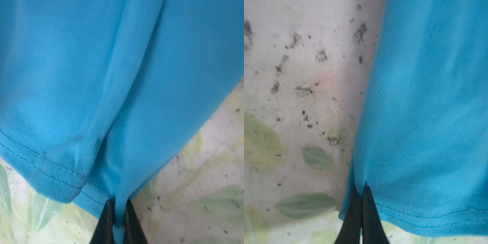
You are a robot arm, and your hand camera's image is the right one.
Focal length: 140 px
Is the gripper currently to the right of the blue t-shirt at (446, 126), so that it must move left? Nope.
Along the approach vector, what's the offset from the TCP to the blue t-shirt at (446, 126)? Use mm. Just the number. 15
